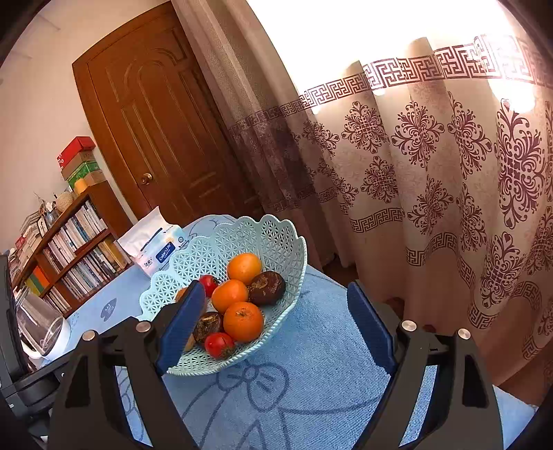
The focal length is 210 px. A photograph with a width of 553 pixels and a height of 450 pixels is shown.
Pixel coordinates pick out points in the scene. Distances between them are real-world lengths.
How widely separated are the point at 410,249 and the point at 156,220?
0.583 meters

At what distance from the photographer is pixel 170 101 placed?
991mm

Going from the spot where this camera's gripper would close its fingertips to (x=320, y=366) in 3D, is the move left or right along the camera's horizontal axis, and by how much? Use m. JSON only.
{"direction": "right", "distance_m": 0.035}

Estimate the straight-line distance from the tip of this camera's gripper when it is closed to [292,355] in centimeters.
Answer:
7.8

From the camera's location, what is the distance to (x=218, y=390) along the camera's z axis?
0.145m

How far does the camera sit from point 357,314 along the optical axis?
0.307ft

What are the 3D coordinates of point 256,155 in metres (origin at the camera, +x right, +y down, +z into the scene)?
(-0.077, -0.305, 0.876)

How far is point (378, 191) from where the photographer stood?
0.557 meters

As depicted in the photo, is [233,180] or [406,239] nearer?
[406,239]

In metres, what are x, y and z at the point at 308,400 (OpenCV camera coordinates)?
(0.025, 0.126, 0.115)

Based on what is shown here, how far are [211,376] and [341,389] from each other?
0.396 feet

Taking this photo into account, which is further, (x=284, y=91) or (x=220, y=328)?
(x=284, y=91)

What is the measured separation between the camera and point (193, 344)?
0.195 meters

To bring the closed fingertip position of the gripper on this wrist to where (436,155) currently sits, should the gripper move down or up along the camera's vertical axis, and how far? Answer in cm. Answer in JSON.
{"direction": "up", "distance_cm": 17.7}

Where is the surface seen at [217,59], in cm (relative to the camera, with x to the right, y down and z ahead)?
(-23.8, -70.0, 66.3)

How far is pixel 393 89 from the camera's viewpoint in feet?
0.825

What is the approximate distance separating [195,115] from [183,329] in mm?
1286

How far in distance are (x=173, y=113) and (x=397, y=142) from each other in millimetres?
1203

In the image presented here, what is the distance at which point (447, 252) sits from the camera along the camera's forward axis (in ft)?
1.320

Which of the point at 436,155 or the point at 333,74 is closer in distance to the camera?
the point at 436,155

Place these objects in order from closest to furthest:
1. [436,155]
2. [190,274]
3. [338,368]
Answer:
[338,368], [190,274], [436,155]

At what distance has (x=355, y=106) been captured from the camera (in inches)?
17.87

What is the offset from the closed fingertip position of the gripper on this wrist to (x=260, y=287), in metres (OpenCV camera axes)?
(-0.015, 0.025, 0.079)

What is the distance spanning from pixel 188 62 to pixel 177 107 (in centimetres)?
31.1

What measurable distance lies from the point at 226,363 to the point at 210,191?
123.3 cm

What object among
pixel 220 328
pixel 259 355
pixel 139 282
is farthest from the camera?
pixel 139 282

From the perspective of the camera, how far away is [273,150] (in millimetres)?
822
